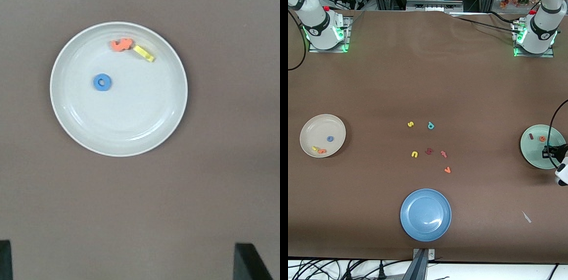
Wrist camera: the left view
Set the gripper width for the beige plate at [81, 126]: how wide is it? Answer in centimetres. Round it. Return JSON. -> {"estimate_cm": 20}
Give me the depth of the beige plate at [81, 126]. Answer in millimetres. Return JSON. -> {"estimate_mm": 579}
